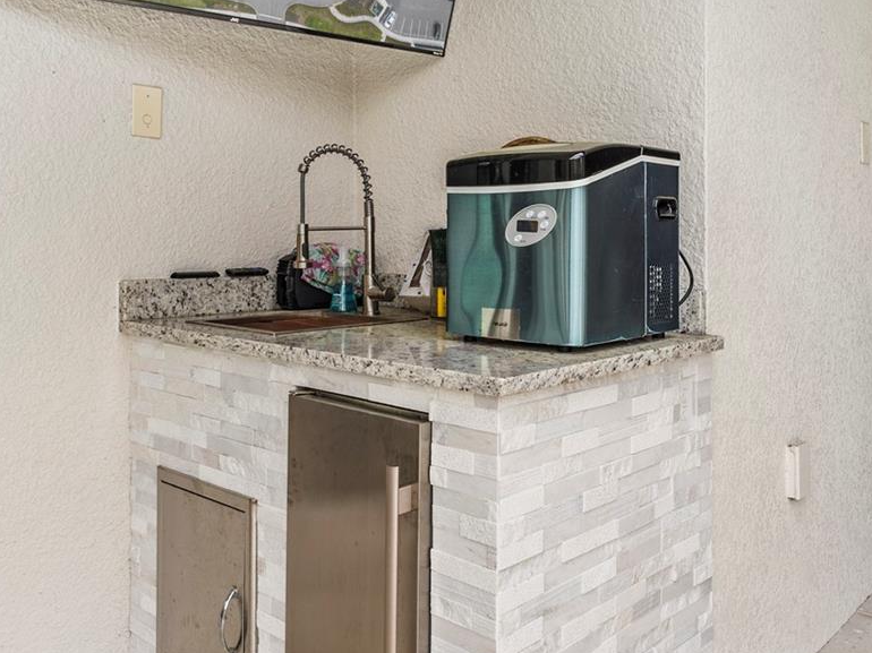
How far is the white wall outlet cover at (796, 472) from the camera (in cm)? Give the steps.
Opposite edges: (795, 442), (795, 501)
Physical size ≈ 14.4 cm
Size in pixels = 501 − 442 = 59 px
Focal length ≈ 890 px
Depth = focal length × physical size / size in pixels = 890 × 14.4 / 59 = 217.2 cm
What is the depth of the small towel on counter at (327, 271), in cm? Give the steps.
Opposite edges: (303, 268), (365, 267)
Physical size ≈ 16.8 cm
Size in pixels = √((365 − 303)² + (268 − 267)²) = 62 px
Depth = focal length × physical size / size in pixels = 890 × 16.8 / 62 = 241.2 cm
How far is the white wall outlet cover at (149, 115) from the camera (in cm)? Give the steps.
Opposite edges: (147, 84), (146, 139)
Physical size ≈ 13.1 cm
Size in pixels = √((147 − 146)² + (139 − 84)²) = 55 px
Depth = focal length × physical size / size in pixels = 890 × 13.1 / 55 = 212.0 cm
